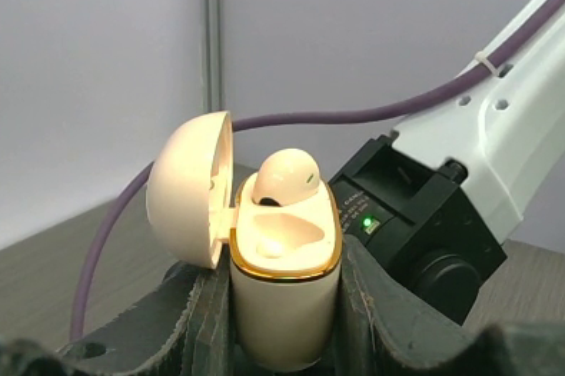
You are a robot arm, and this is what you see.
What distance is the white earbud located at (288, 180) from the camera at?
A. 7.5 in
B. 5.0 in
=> B. 5.0 in
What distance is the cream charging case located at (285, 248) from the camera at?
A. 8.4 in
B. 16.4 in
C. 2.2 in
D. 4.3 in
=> D. 4.3 in
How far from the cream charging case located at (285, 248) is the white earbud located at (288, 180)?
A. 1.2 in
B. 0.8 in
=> B. 0.8 in
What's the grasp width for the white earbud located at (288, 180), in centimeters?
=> 1.4 cm
